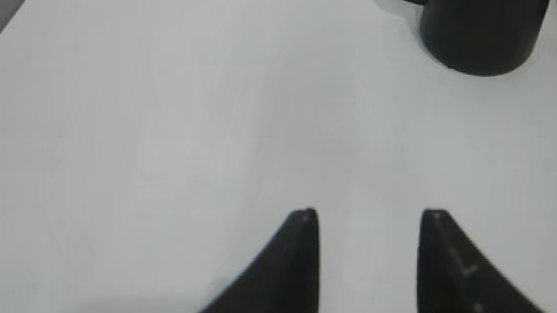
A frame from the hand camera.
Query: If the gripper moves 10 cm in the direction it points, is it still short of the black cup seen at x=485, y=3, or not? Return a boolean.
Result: True
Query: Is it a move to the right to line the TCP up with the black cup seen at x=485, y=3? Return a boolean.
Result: True
